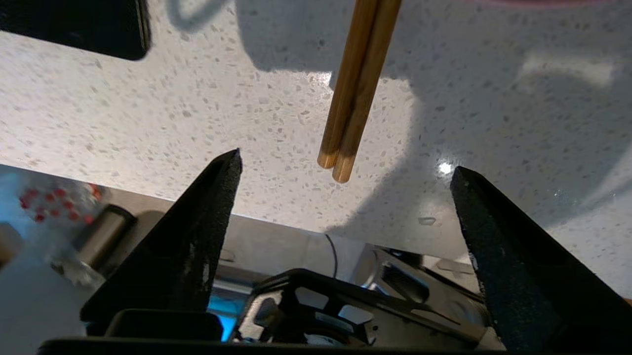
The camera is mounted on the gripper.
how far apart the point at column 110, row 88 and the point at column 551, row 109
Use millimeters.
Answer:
233 mm
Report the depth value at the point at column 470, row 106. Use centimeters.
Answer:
16.6 cm
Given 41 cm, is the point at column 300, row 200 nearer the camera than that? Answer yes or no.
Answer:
yes
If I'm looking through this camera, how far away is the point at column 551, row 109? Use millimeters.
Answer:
164 mm
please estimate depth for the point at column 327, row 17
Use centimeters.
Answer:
14.5 cm
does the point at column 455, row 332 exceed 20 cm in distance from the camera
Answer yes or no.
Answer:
yes
